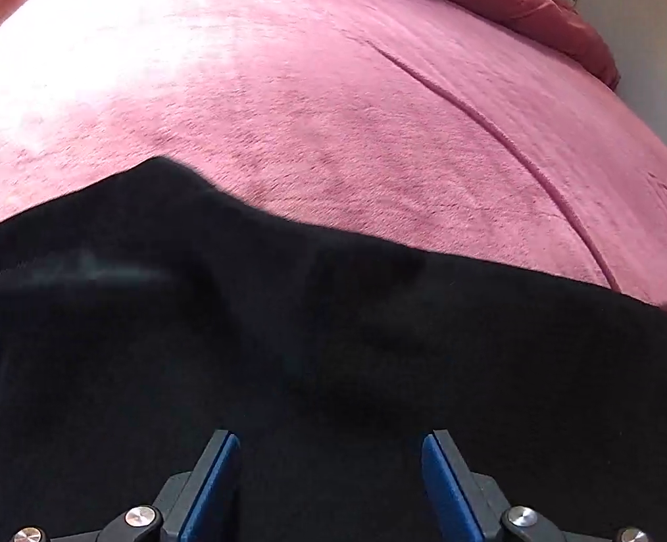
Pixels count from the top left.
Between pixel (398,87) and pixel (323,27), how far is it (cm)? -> I'd say 15.3cm.
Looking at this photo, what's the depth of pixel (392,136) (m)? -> 0.274m, roughly.
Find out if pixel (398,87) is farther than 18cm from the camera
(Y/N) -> Y
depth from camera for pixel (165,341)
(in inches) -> It's roughly 5.6in from the lens.
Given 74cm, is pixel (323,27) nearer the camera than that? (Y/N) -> Y
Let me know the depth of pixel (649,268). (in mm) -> 298mm.
